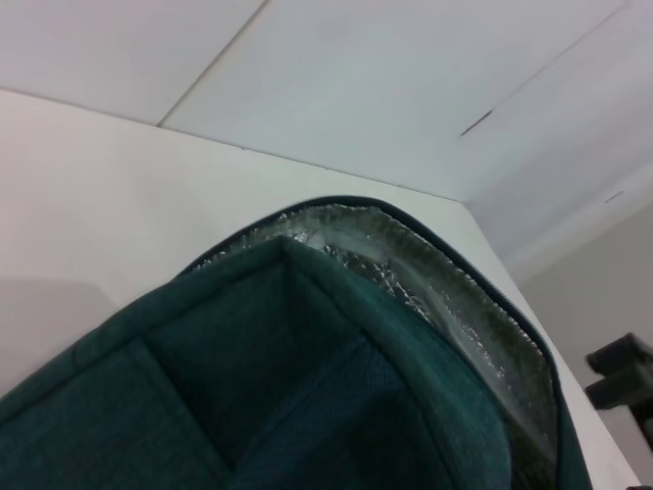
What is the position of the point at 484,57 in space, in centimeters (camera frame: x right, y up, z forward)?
(15.7, 18.3, 60.1)

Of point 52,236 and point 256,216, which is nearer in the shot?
point 52,236

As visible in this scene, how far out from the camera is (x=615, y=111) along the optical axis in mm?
889

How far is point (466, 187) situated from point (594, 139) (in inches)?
8.81

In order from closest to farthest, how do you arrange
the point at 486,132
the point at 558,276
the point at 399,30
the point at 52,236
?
the point at 52,236, the point at 399,30, the point at 486,132, the point at 558,276

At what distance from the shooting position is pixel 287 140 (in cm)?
58.5

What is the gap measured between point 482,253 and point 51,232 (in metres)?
0.67

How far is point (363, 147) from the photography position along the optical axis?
0.66 meters

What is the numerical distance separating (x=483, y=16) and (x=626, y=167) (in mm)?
784

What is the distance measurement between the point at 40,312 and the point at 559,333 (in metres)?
1.66

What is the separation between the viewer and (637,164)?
3.937ft

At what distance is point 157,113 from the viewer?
18.64 inches

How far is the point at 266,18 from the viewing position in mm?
430

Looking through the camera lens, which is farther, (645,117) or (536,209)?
(536,209)

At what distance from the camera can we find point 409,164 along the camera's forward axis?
0.75m

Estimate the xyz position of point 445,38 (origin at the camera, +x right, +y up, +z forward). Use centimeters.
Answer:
(10.9, 18.2, 54.2)

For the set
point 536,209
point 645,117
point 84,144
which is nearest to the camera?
point 84,144

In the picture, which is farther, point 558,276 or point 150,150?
point 558,276

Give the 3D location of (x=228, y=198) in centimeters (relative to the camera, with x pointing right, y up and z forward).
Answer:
(-7.5, 4.1, 51.1)

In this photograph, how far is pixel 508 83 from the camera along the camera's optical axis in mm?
669

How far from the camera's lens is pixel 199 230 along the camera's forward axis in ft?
1.51

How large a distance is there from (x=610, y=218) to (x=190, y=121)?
4.384 ft

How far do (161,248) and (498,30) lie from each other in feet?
1.20
